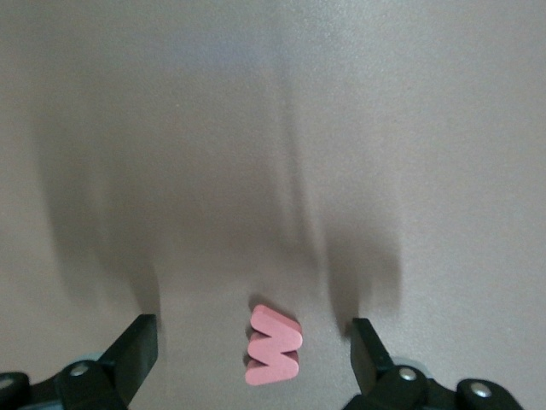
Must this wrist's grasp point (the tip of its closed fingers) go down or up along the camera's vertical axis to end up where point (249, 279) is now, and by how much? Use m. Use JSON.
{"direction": "up", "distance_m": 0.030}

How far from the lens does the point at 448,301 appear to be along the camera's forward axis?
14.7cm

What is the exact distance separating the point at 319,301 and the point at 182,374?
76 mm

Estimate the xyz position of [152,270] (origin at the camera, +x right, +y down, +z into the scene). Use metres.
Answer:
(-0.058, 0.029, 0.154)

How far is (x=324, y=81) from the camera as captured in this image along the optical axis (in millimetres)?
139

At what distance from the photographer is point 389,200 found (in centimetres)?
14.3

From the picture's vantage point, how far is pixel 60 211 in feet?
0.50

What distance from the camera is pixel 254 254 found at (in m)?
0.15

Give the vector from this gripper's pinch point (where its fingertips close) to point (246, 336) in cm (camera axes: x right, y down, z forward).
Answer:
(-0.3, -0.2, -0.9)

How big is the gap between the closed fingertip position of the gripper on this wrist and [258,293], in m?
0.03

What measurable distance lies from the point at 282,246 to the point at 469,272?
83 mm

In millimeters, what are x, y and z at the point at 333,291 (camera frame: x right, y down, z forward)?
(26, 38, 150)

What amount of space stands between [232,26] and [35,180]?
113 mm

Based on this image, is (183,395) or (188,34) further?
(183,395)

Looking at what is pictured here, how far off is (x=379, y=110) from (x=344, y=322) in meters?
0.10

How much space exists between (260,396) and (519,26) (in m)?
0.20

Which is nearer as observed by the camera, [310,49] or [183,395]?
[310,49]

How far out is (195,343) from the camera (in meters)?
0.16

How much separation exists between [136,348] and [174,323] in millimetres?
28

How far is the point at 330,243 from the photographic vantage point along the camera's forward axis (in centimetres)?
14.7

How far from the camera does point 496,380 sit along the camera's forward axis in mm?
151

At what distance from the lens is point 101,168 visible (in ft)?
0.49

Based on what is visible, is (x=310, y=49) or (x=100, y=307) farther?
(x=100, y=307)

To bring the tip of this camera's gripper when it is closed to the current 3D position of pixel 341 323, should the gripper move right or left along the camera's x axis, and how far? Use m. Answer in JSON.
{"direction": "right", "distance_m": 0.041}

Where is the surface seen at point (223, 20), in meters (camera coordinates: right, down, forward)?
(-0.022, -0.079, 0.138)
